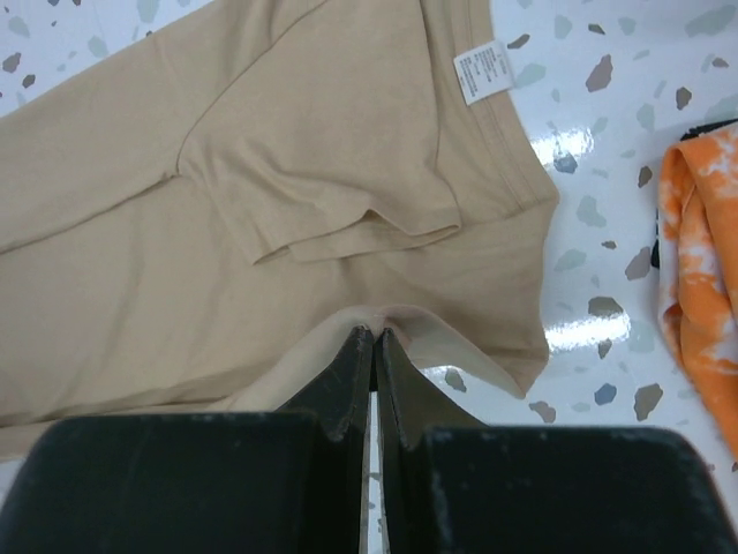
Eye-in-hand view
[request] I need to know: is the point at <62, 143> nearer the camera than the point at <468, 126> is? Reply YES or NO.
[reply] NO
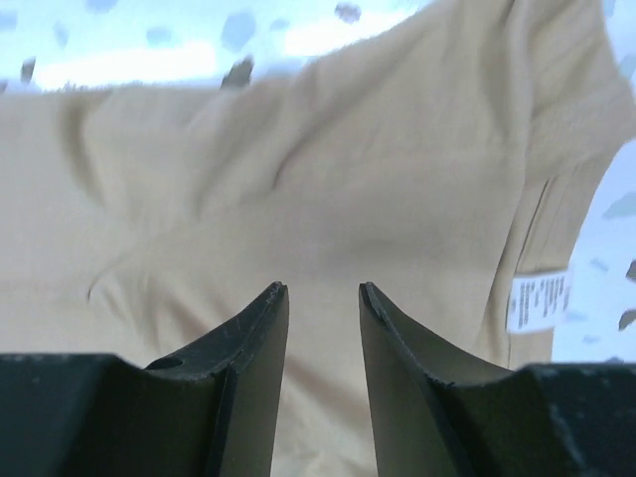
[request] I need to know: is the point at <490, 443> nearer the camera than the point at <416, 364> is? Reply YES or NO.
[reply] YES
